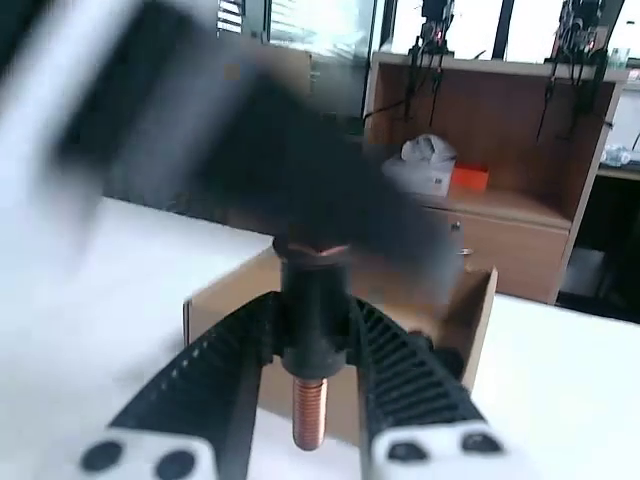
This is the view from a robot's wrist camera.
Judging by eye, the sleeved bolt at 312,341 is 4.7 inches from the camera.
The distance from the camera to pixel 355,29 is 69.8 inches.
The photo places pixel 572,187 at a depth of 43.2 inches.
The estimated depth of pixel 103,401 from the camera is 9.3 inches.
